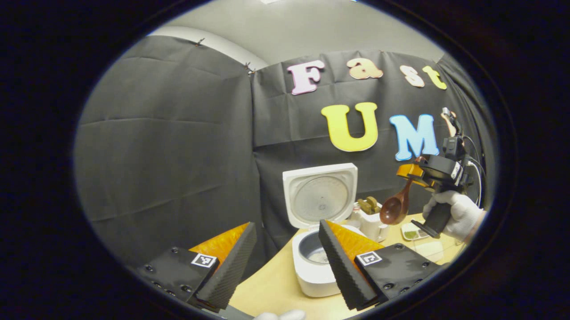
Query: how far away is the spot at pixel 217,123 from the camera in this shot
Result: ~77.7 centimeters.
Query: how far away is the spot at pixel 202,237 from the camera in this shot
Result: ~56.2 centimeters.
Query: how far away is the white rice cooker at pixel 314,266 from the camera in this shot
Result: ~29.8 centimeters.
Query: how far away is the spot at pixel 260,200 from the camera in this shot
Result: ~102.8 centimeters.
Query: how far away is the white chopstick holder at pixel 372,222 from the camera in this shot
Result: ~45.0 centimeters.
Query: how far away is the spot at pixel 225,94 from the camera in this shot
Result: ~83.5 centimeters.
